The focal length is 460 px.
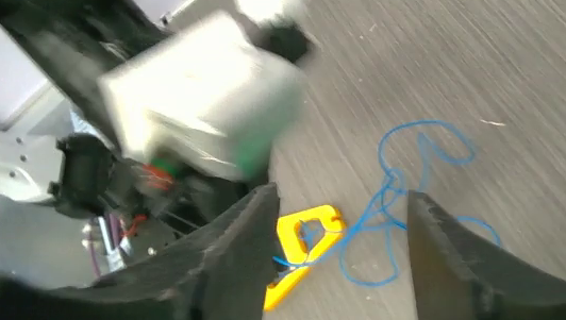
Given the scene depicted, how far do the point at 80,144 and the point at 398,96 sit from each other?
14.19 inches

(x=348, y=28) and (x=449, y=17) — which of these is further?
(x=348, y=28)

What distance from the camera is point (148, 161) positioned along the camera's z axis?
0.636 ft

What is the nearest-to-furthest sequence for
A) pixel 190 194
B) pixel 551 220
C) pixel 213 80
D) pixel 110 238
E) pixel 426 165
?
1. pixel 213 80
2. pixel 190 194
3. pixel 551 220
4. pixel 426 165
5. pixel 110 238

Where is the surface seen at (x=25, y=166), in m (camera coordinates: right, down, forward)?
(-0.256, 0.006, 0.502)

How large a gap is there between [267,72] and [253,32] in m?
0.02

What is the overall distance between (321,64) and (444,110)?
16.8cm

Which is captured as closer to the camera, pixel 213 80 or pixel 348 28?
pixel 213 80

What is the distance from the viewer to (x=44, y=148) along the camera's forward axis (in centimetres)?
52.7

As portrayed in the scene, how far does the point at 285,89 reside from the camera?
0.514ft

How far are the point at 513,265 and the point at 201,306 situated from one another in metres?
0.06

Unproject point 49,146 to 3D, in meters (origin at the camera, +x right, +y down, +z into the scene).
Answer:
(-0.247, -0.015, 0.532)

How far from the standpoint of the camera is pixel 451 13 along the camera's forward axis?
0.49 m

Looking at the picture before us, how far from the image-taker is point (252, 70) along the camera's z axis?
5.96 inches

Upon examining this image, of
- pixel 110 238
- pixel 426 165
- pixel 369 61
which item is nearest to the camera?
pixel 426 165

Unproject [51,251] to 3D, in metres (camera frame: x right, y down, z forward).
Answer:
(-0.335, 0.134, 0.732)

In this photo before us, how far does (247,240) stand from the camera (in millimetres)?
110

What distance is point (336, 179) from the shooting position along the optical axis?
511 mm

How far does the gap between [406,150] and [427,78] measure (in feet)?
0.27

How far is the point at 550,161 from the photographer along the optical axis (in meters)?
0.40

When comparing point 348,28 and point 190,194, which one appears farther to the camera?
point 348,28

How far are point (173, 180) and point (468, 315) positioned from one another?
150 millimetres

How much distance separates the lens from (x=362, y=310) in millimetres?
460
